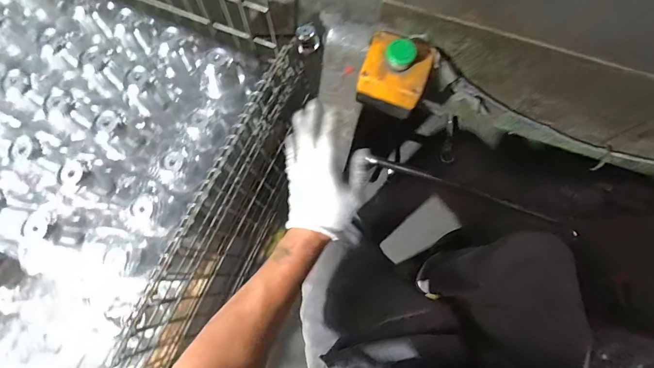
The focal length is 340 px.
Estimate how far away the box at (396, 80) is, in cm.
43.4
